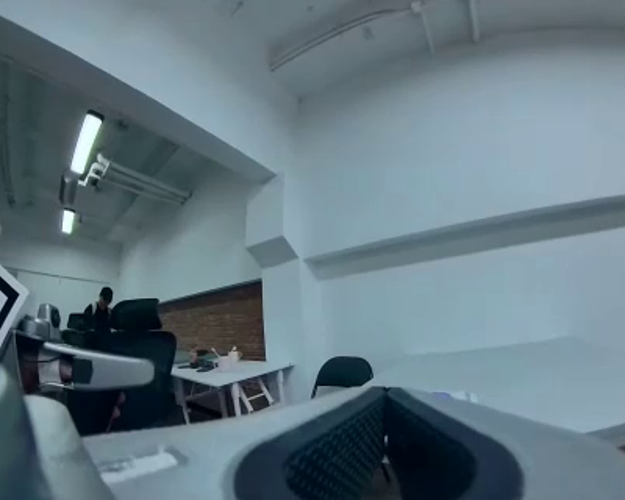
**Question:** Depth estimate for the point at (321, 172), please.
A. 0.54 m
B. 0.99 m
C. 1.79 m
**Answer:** C.

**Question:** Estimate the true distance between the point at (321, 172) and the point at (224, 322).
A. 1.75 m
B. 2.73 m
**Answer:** A.

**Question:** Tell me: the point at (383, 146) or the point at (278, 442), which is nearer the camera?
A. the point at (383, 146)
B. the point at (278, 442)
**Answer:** B.

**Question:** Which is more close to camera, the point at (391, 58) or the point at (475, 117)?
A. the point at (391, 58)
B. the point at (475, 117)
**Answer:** B.

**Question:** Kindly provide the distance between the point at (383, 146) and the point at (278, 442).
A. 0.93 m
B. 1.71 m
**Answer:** B.

